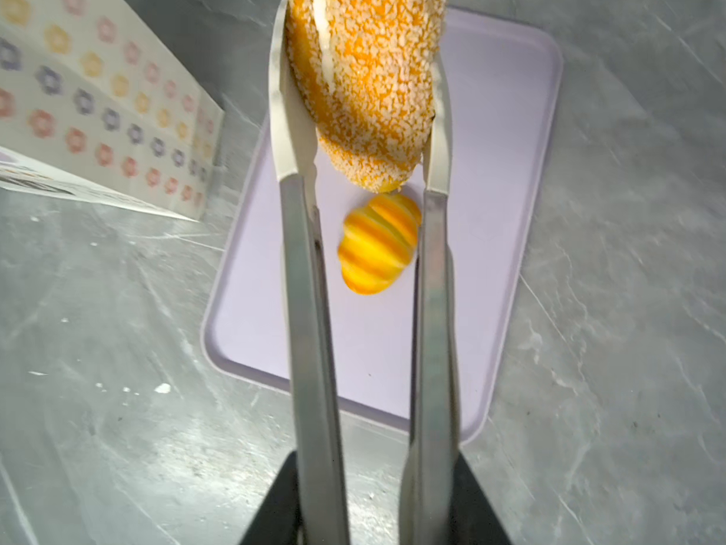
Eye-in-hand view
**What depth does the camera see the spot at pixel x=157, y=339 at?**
Depth: 392 mm.

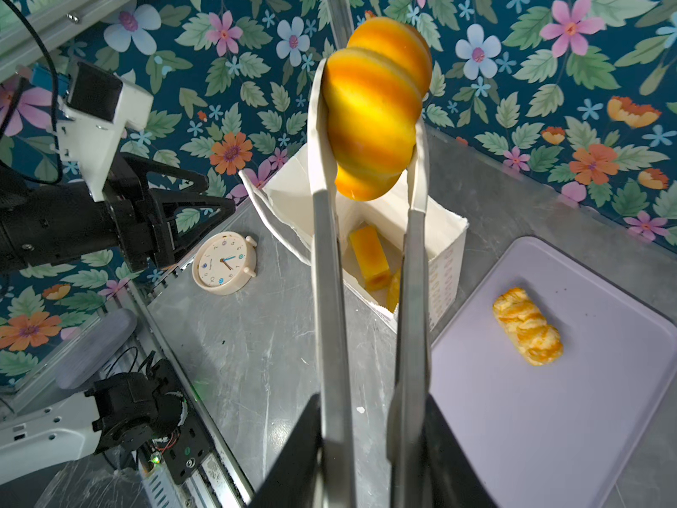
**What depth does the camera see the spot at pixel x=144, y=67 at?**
Depth: 513 mm.

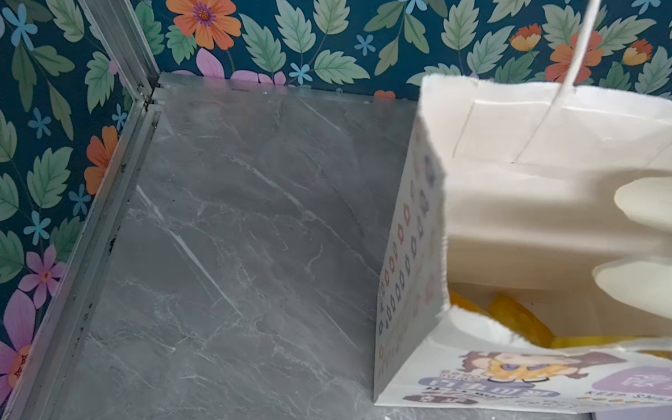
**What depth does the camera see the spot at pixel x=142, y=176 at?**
Depth: 494 mm.

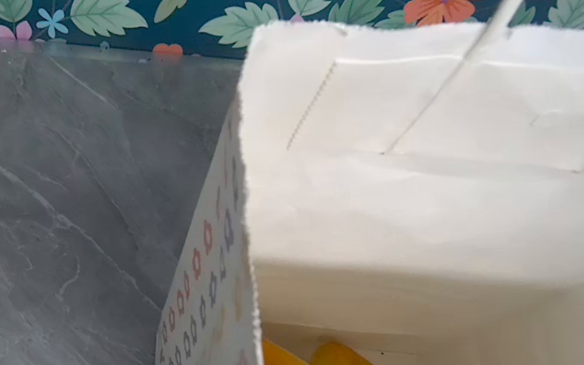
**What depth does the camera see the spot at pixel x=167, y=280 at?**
Depth: 393 mm.

